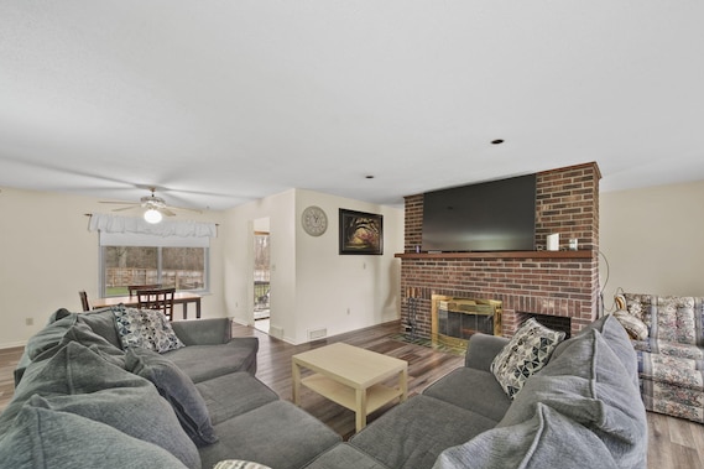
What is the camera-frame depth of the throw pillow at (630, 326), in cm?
263.9
